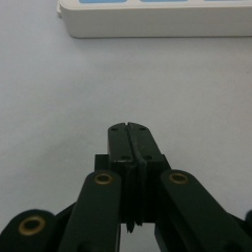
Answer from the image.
more remote of the power strip at (169,17) and the point at (89,203): The power strip at (169,17).
camera-to-point at (150,19) distance: 0.166 metres.
the point at (176,57) or the point at (38,119) farther away: The point at (176,57).
proximity winner the point at (109,179) vs the point at (62,121): The point at (109,179).
the point at (119,126) depth from viewpoint: 0.119 metres.
